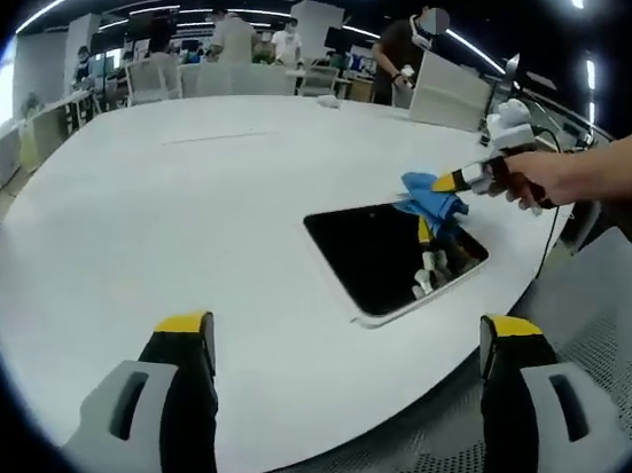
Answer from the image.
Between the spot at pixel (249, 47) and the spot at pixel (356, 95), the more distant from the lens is the spot at pixel (356, 95).
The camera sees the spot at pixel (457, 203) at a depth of 33.6 cm.
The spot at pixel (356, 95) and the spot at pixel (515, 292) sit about 372.8 cm from each other.
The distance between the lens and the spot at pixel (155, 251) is 25.7 cm.
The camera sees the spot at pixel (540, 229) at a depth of 48.2 cm.
